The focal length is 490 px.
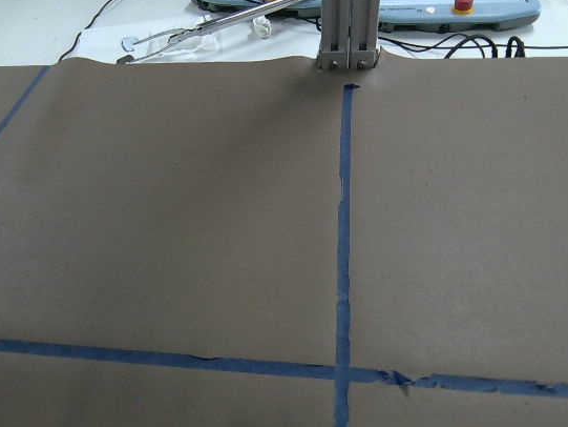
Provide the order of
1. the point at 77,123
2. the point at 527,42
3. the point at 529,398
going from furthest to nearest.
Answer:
the point at 527,42 → the point at 77,123 → the point at 529,398

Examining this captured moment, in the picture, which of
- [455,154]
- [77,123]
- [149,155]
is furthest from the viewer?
[77,123]

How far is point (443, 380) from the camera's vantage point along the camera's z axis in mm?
324

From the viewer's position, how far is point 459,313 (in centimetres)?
35.7

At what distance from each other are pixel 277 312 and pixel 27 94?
1.490ft

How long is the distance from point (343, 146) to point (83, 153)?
27.5 cm

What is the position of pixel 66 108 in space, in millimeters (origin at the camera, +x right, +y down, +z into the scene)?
(-259, -125, 574)

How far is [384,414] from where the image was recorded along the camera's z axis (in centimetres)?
31.1

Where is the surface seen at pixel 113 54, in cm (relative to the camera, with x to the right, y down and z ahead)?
(-30.6, -28.7, 87.2)

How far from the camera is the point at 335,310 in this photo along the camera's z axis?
0.365m

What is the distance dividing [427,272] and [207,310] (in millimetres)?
174

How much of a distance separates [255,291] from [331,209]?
0.106m

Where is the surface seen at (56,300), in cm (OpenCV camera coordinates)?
(-18.6, 7.1, 38.8)

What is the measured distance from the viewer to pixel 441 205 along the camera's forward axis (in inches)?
16.93

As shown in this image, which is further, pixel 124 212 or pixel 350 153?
pixel 350 153

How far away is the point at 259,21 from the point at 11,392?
726mm

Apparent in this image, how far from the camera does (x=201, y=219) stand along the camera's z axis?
43.8 centimetres

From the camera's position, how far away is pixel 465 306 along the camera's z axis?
361mm

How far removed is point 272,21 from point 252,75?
0.367 m

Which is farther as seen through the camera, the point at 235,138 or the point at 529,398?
the point at 235,138

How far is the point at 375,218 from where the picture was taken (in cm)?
42.5

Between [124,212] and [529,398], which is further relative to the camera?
[124,212]

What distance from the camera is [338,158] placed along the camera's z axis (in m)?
0.481
